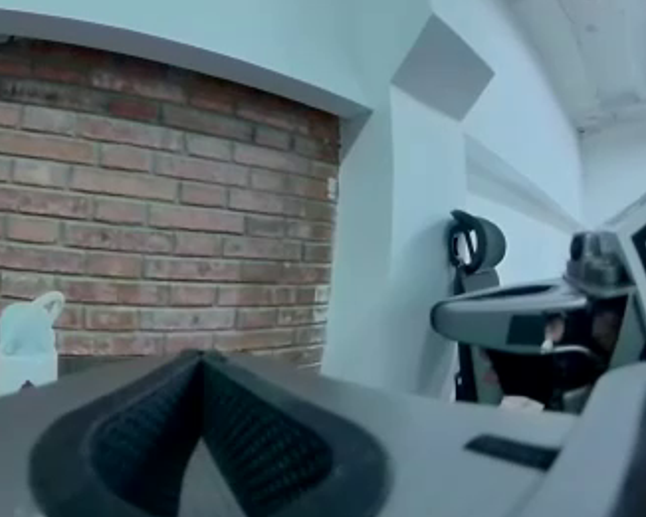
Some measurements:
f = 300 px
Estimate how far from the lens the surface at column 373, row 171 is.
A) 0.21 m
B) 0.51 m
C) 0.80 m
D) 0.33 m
C) 0.80 m
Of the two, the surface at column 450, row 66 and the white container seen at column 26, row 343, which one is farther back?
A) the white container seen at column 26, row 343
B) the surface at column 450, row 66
B) the surface at column 450, row 66
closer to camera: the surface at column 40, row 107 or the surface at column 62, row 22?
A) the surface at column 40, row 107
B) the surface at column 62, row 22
B) the surface at column 62, row 22
